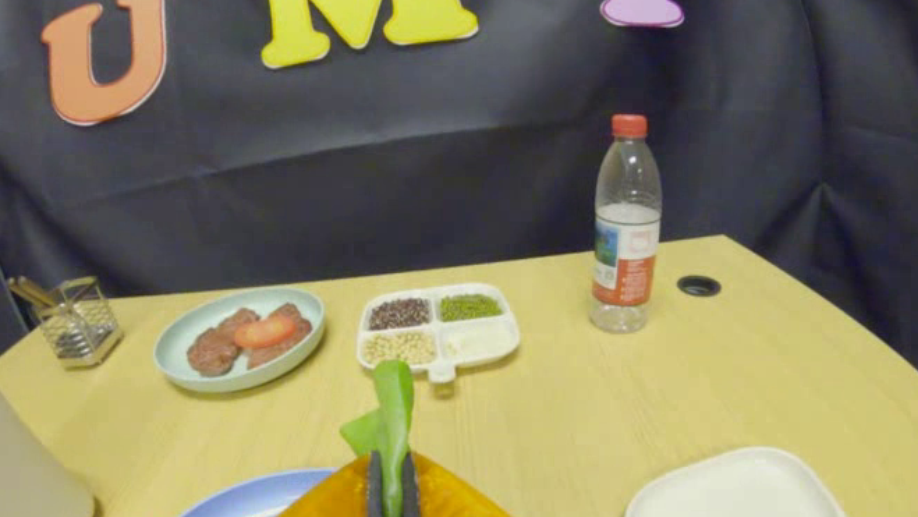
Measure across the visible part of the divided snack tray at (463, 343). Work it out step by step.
True span ≈ 16.2 cm
Opposite edges: (357, 343), (518, 326)
Apparent span = √((518 - 357)² + (343 - 326)²) = 162 px
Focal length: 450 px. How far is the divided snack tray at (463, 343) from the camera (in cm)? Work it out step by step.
Depth = focal length × true span / apparent span = 450 × 16.2 / 162 = 45.0 cm
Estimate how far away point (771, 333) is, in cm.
34.6
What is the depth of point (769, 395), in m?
0.270
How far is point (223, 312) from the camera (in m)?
0.544
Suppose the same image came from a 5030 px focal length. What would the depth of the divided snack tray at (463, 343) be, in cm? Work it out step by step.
Depth = focal length × true span / apparent span = 5030 × 16.2 / 162 = 503.0 cm
